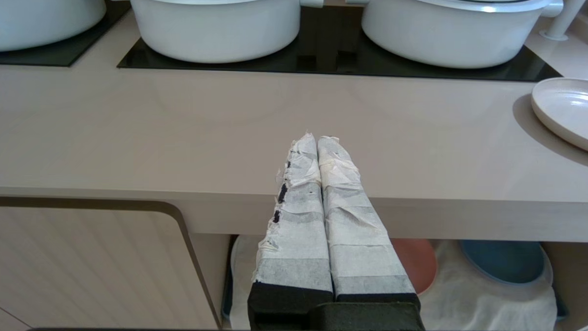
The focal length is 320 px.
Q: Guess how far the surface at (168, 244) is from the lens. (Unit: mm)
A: 436
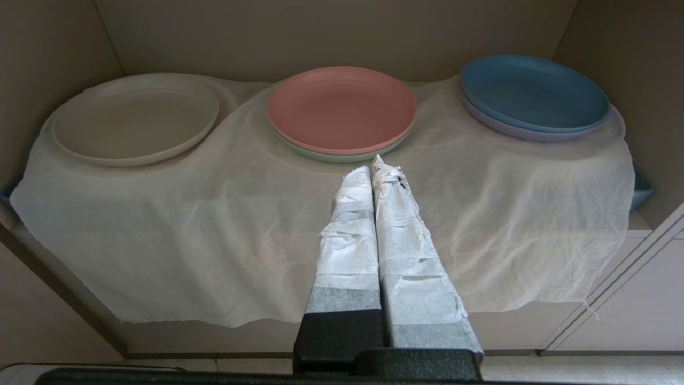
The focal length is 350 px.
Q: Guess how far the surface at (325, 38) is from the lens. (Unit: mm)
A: 605
